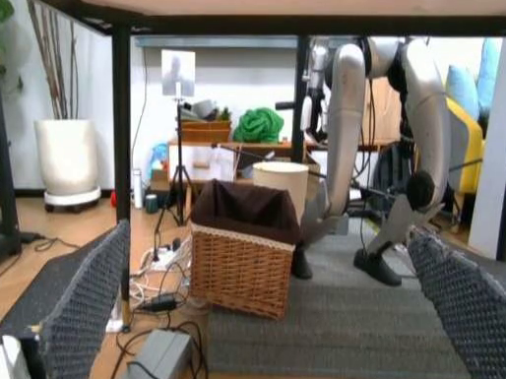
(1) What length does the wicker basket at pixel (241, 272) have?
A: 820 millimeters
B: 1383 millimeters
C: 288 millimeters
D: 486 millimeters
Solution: C
